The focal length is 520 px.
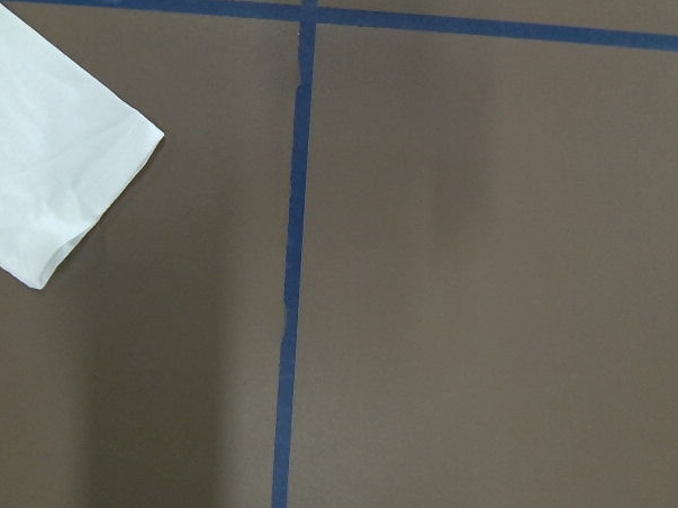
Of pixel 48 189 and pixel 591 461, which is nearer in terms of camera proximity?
pixel 48 189

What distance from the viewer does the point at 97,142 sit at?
319 mm

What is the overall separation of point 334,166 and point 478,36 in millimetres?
122

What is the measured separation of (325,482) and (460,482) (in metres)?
0.088

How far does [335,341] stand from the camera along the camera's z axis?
33.1cm

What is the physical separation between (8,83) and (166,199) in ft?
0.389

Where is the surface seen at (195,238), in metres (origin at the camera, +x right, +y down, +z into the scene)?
(-0.090, -0.010, 0.325)

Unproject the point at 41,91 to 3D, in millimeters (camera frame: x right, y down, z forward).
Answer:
(-183, -100, 317)

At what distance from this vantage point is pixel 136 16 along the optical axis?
1.047ft

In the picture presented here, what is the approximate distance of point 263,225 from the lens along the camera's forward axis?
327 mm

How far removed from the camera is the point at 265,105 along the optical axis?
1.064 ft

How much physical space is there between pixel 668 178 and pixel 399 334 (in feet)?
0.661

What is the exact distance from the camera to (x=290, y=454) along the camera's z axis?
1.088 feet

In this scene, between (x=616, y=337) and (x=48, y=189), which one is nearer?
(x=48, y=189)

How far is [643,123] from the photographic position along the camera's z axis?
0.336m

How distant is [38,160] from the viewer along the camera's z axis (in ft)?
1.045

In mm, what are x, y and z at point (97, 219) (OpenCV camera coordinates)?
(-149, -21, 320)

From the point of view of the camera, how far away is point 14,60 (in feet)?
1.037

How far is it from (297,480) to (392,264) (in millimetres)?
152

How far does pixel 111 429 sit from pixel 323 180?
20.6 centimetres
